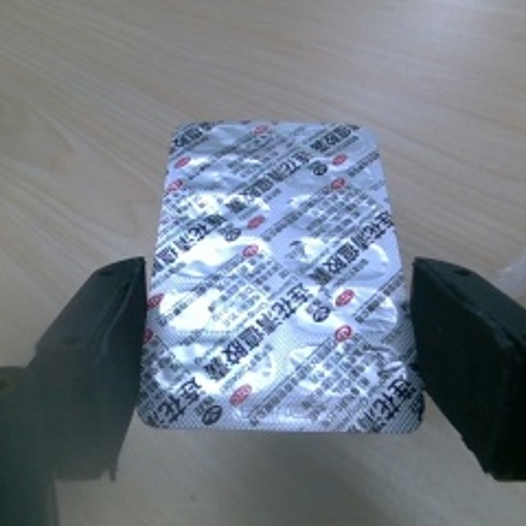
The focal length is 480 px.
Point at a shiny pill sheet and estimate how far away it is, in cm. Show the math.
Location: (279, 338)
Edges: (154, 272), (401, 280)
Span in pixels = √((401 - 154)² + (280 - 272)²) = 247 px
Actual span ≈ 4.8 cm
Depth = focal length · actual span / span in pixels = 480 · 4.8 / 247 = 9.3 cm
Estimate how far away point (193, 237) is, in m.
0.097
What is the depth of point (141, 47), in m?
0.348
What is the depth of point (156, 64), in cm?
32.9
